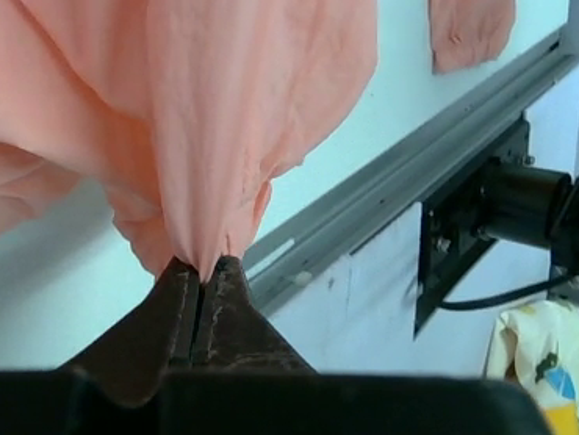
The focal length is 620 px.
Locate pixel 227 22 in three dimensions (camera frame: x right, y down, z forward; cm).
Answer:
(-1.3, -4.2, 13.2)

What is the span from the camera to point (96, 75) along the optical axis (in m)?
0.147

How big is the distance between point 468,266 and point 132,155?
1.502 feet

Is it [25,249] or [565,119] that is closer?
[25,249]

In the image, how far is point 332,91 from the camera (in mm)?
185

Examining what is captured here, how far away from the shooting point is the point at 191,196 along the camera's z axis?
13.1 cm

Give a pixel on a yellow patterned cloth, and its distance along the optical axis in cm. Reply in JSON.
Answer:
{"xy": [548, 366], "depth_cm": 67.8}

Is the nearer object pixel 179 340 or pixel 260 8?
pixel 179 340

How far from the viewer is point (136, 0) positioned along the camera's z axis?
0.471ft

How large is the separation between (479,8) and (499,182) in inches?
5.64

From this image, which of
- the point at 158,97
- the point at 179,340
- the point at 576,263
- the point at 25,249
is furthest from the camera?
the point at 576,263

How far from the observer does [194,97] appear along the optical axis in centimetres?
13.1

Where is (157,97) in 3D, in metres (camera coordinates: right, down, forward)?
(-0.029, -0.026, 0.131)

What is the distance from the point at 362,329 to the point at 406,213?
8.4 cm

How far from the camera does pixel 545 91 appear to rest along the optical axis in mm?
618

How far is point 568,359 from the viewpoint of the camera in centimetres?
71.1

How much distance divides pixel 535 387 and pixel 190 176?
2.084 ft

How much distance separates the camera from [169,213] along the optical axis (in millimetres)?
131
